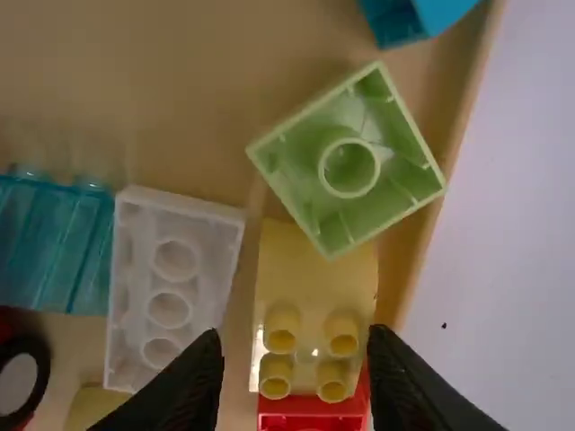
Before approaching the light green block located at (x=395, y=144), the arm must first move 2.2 centimeters right and 5.3 centimeters up.
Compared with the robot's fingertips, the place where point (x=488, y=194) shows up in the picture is higher.
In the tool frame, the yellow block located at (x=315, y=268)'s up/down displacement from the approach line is 2.2 centimeters up.
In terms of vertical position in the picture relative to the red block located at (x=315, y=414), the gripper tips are further up.
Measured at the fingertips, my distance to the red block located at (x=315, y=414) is 2.2 centimeters.
